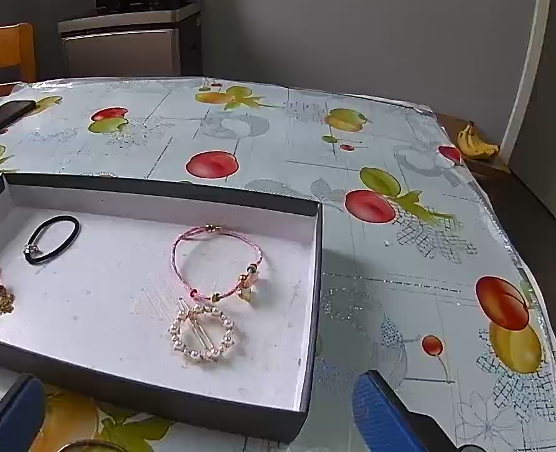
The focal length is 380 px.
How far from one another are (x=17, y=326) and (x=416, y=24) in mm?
1489

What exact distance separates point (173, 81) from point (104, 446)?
0.592m

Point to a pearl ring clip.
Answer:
(203, 334)

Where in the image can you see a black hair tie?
(53,240)

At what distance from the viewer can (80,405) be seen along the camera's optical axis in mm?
182

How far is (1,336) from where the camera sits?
20.4 centimetres

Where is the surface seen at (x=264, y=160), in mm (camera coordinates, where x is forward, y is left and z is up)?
(418, 13, 72)

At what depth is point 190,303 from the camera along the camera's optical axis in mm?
251

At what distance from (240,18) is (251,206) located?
124.0 cm

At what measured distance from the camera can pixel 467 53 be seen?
4.134 ft

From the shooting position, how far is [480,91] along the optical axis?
1.341m

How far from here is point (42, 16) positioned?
47.76 inches

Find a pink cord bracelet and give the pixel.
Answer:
(215,262)

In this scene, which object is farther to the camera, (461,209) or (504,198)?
(504,198)

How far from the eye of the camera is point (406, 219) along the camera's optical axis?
36.2cm

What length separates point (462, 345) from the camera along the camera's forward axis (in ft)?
0.824

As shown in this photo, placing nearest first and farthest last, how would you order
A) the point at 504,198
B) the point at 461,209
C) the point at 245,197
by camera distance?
the point at 245,197 < the point at 461,209 < the point at 504,198

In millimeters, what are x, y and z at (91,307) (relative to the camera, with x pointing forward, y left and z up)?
(236, 127, -55)

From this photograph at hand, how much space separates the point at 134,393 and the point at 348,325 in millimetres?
149

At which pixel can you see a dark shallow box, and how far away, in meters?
[100,393], 0.179 meters

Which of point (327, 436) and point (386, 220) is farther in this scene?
point (386, 220)
